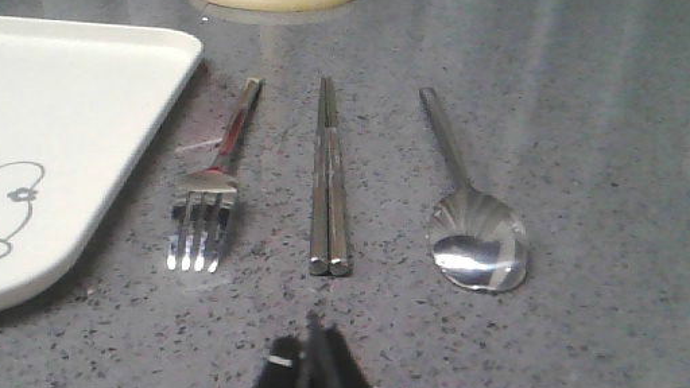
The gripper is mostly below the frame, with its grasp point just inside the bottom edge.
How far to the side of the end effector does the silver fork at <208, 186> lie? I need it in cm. 4.0 centimetres left
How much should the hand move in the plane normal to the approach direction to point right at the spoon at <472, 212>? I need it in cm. 6.5 centimetres right, 2.5 centimetres down
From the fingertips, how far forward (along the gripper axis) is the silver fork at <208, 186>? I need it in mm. 148 millimetres
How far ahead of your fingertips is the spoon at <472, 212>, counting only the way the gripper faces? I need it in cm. 14.8 centimetres
